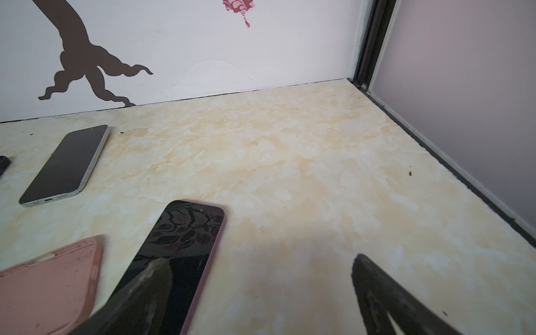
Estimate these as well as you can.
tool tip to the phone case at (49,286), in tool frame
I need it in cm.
Left: 18.9 cm, then down: 8.5 cm, then forward: 4.3 cm.
